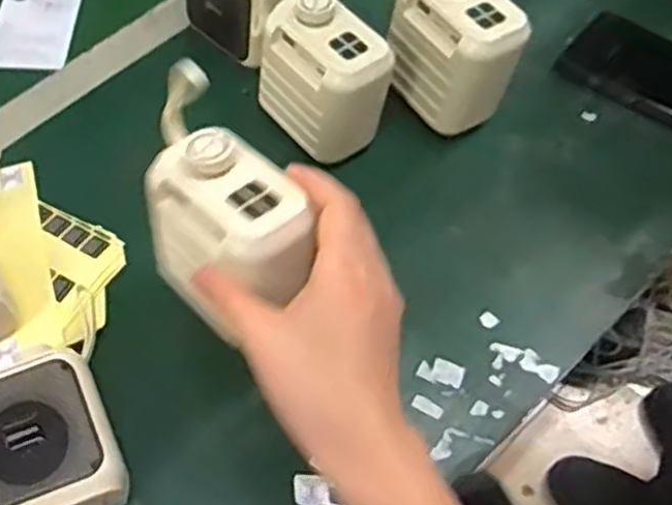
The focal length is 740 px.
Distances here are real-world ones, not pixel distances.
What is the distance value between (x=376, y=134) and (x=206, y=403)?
9.80 inches

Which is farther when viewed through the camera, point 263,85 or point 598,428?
point 598,428

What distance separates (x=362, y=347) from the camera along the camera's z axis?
32.9 cm

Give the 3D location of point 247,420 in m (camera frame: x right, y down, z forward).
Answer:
(-0.056, 0.103, 0.448)

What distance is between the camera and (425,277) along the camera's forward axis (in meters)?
0.53

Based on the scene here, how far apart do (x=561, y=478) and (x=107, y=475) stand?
1013 mm

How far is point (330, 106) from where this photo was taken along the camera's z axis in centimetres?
50.8

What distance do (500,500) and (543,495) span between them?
3.023ft

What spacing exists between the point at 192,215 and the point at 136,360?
0.447 feet

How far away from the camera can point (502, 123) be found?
607 mm

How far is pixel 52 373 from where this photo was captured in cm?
39.0

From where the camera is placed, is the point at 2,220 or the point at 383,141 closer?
the point at 2,220

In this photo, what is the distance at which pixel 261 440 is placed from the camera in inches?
17.44

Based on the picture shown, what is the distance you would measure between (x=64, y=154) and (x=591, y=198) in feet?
1.25

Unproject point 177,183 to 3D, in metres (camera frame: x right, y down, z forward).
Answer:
(-0.082, -0.034, 0.370)

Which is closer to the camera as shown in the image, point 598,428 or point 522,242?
point 522,242

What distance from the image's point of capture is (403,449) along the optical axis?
0.32 metres

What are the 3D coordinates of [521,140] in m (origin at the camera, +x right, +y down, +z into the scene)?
(0.128, -0.081, 0.601)

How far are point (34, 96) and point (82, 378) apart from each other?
0.28 m

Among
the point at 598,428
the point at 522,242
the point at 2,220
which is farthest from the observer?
the point at 598,428

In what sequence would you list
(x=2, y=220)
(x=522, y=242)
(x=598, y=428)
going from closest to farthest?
(x=2, y=220) < (x=522, y=242) < (x=598, y=428)

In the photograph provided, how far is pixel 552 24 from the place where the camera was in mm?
664

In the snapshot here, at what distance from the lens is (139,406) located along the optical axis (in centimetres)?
44.1
